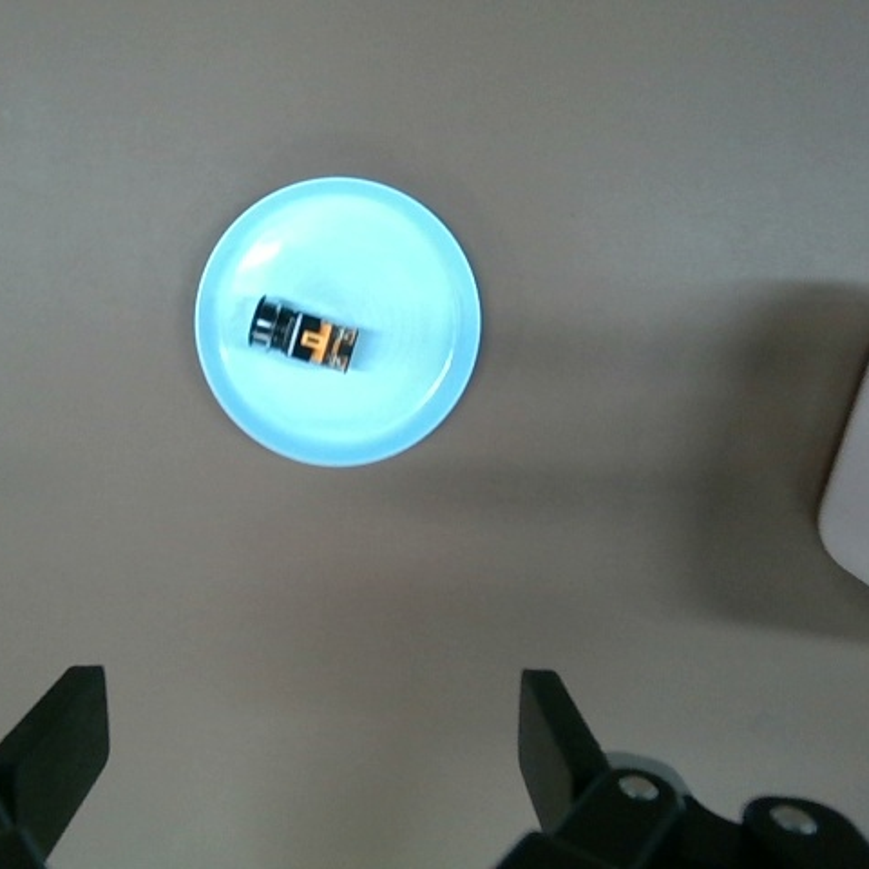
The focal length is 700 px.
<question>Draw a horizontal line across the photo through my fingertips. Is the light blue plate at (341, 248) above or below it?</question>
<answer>above</answer>
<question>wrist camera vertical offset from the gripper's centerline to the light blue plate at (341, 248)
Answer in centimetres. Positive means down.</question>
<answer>-16.2</answer>
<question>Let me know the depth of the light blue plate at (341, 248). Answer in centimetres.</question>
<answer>45.7</answer>
